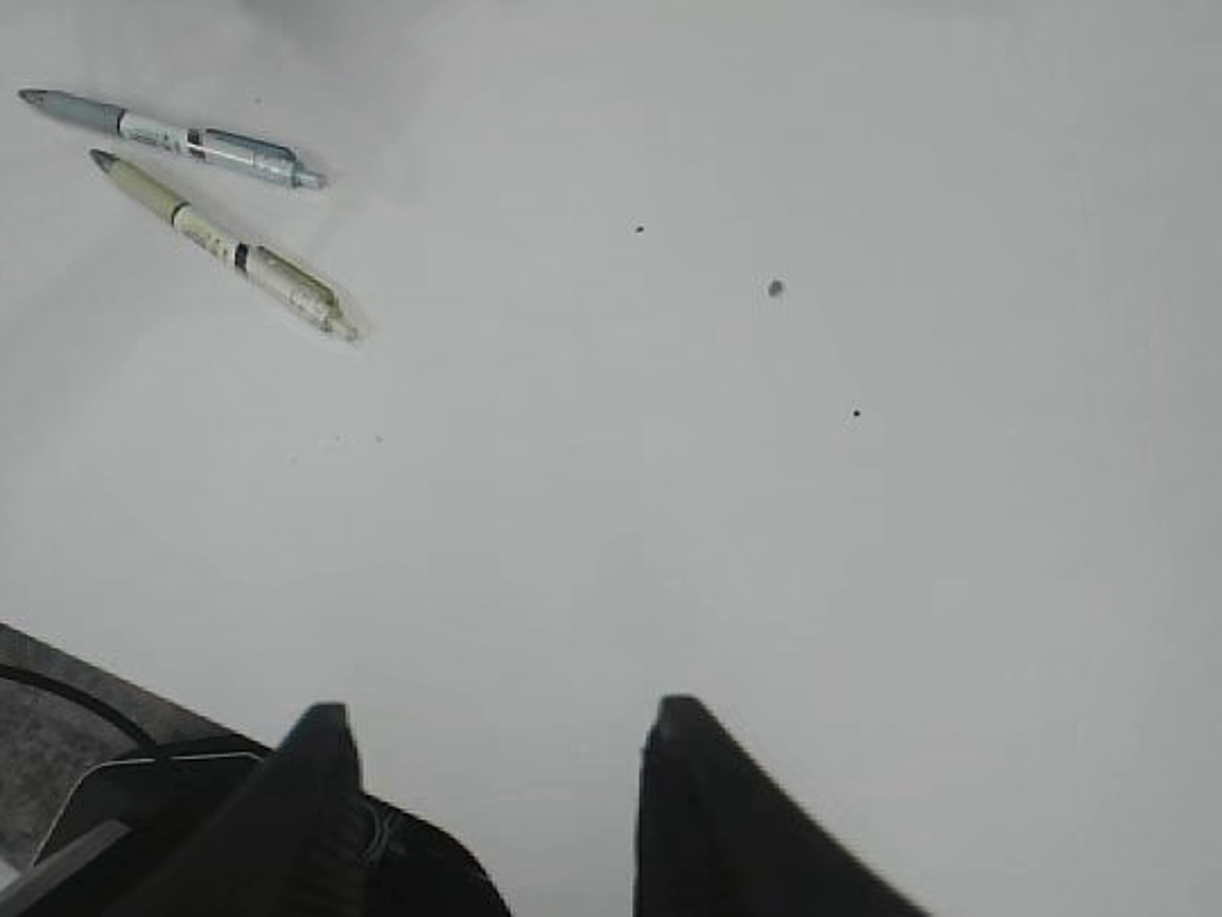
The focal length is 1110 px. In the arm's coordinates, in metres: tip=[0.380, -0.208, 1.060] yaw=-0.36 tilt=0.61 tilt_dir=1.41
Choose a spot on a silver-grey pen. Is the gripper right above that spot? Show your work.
Silver-grey pen: at (265, 159)
Spot straight below the gripper: (590, 703)
Error right in the picture ≈ -0.131 m
Error up in the picture ≈ 0.225 m
Picture right, in the arm's axes = (cos(yaw), sin(yaw)) = (cos(-0.36), sin(-0.36)) = (0.936, -0.352)
Picture up, in the arm's axes = (-sin(yaw), cos(yaw)) = (0.352, 0.936)
Move = error right × picture right + error up × picture up = -0.131 × (0.936, -0.352) + 0.225 × (0.352, 0.936) = (-0.043, 0.257) m
Target = tip + move = (0.380, -0.208) + (-0.043, 0.257) = (0.337, 0.049) m
Length of the move = √((-0.043)² + 0.257²) = 0.261 m
Lined up (within 0.02 m)? 0.261 ≥ 0.02, so no
